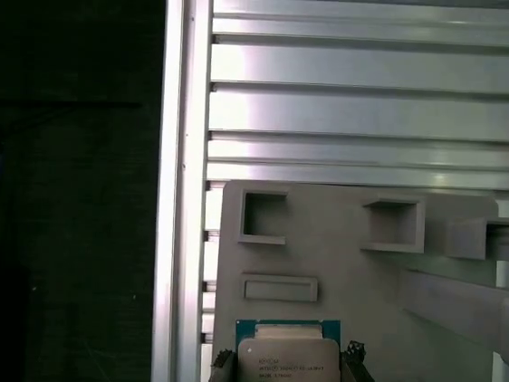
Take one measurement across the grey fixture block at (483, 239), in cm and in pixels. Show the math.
Actual size ≈ 2.8 cm
Edges: (483, 259), (485, 218)
Size in pixels = sqrt((485 - 483)^2 + (259 - 218)^2) = 41 px
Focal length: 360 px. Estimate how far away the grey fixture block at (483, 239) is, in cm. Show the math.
Depth = focal length * actual size / size in pixels = 360 * 2.8 / 41 = 24.6 cm
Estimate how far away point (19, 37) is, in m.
1.126
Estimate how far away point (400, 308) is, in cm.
27.6
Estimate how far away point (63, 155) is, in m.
1.113
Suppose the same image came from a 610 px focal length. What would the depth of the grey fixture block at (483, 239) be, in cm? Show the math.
Depth = focal length * actual size / size in pixels = 610 * 2.8 / 41 = 41.7 cm
